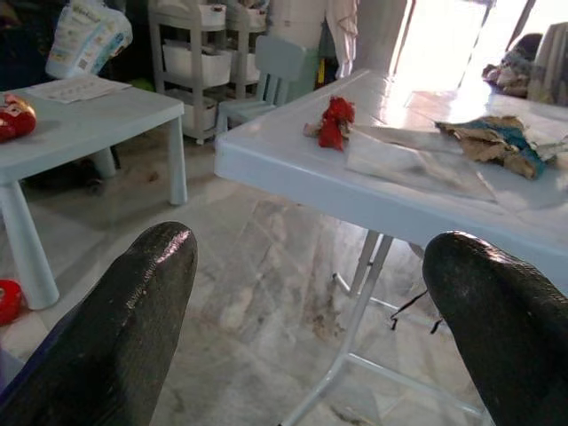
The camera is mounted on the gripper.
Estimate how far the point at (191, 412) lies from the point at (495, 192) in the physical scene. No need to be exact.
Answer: Somewhere around 0.82 meters.
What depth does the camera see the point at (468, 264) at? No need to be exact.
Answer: It's 0.08 meters away.
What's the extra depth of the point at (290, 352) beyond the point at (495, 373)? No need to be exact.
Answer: Roughly 0.94 meters.
